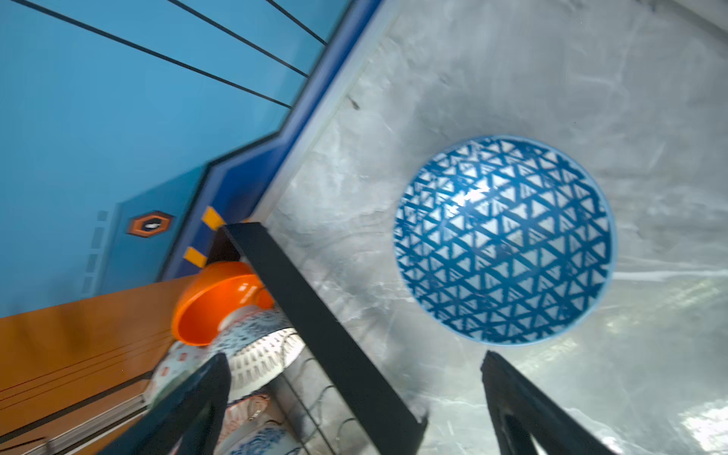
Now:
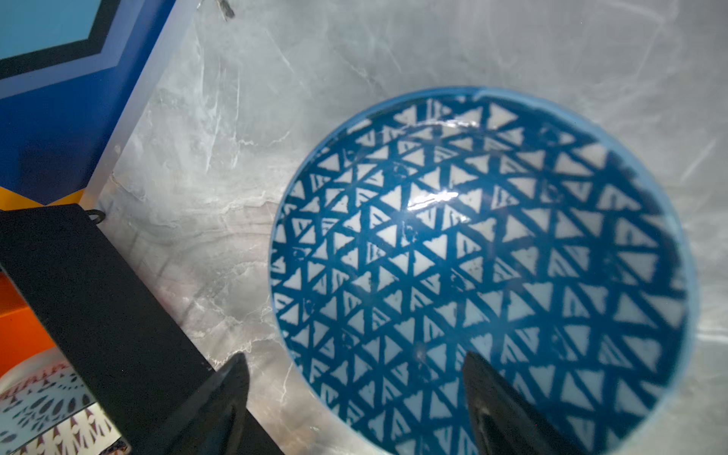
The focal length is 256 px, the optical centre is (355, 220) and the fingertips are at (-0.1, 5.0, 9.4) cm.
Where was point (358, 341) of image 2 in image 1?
[441, 281]
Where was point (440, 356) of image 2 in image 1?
[498, 295]
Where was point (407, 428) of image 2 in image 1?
[476, 325]
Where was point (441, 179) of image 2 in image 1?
[487, 184]
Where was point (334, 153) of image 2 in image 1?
[427, 171]
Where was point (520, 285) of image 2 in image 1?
[546, 243]
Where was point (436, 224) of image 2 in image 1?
[488, 212]
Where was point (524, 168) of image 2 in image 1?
[531, 170]
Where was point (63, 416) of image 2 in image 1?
[266, 333]
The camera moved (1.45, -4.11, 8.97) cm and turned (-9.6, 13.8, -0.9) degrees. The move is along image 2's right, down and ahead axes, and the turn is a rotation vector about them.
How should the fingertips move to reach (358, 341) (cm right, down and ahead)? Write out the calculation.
In image 1: (441, 281)
Lens distortion: small
Without the rotation = (441, 281) rotated by (9.6, -13.8, 0.9) degrees = (374, 236)
Parallax in y = 236 − 341 = -105 px
Pixels from centre = 236 − 220 = 16 px
Depth = (focal length × move down − pixels from centre × move ahead) ÷ parallax = (256 × (-4.11) − 16 × 8.97) ÷ (-105) = (-1052.16 − 143.52) ÷ (-105) = -1195.68 ÷ (-105) = 11.4 cm
Right of the camera ≈ 0.1 cm
Down from the camera ≈ 5.0 cm
Offset = (right, down, depth) − fingertips = (0.1, 5.0, 11.4) − (-0.1, 5.0, 9.4) = (0.2, 0.0, 2.0) cm
Between the fingers? no
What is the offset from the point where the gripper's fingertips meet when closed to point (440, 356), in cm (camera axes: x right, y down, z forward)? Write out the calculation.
In image 1: (498, 295)
Lens distortion: small
Without the rotation = (498, 295) rotated by (9.6, -13.8, 0.9) degrees = (422, 247)
Parallax in y = 247 − 356 = -109 px
Pixels from centre = 247 − 220 = 27 px
Depth = (focal length × move down − pixels from centre × move ahead) ÷ parallax = (256 × (-4.11) − 27 × 8.97) ÷ (-109) = (-1052.16 − 242.19) ÷ (-109) = -1294.35 ÷ (-109) = 11.9 cm
Right of the camera ≈ 3.9 cm
Down from the camera ≈ 6.0 cm
Offset = (right, down, depth) − fingertips = (3.9, 6.0, 11.9) − (-0.1, 5.0, 9.4) = (4.0, 1.0, 2.5) cm
Between the fingers? no
